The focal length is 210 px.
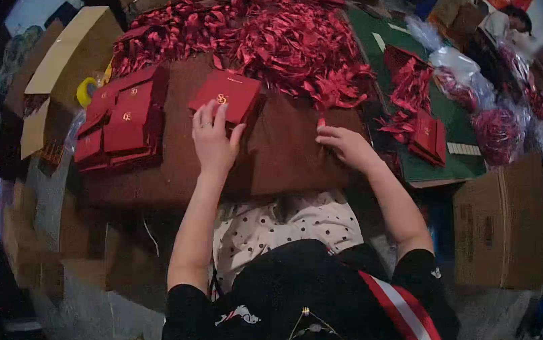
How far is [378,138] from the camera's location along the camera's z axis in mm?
496

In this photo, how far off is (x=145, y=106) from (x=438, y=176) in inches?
32.84

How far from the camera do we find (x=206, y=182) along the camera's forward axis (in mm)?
371

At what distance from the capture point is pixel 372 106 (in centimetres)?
52.6

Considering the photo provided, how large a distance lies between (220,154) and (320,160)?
0.259m

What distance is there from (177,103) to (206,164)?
0.321 meters

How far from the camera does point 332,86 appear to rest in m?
0.497

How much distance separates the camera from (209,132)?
37.7 cm

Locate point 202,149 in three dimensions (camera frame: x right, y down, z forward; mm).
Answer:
(-130, -39, 376)

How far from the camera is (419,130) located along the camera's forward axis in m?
0.470

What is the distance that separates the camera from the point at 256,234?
509 millimetres

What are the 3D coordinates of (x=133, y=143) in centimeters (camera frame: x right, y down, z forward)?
(-34.9, -6.8, 43.2)

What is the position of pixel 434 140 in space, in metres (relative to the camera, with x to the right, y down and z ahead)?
(0.471, -0.088, 0.458)

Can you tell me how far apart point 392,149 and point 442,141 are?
190 mm

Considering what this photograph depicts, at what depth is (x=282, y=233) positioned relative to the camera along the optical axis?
50.6 centimetres

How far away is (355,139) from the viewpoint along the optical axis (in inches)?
16.84

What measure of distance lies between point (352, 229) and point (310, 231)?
0.417 feet
